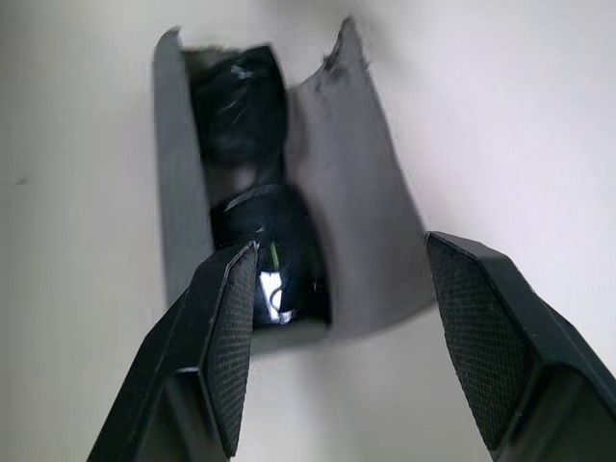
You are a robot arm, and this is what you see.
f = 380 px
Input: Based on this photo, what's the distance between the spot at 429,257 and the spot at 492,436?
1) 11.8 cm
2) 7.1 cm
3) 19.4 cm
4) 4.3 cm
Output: 4) 4.3 cm
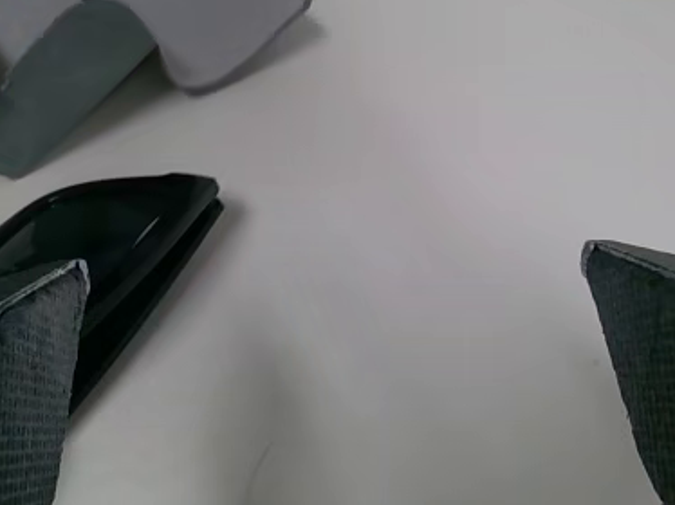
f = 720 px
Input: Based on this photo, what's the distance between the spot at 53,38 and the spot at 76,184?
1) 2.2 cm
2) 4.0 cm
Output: 2) 4.0 cm
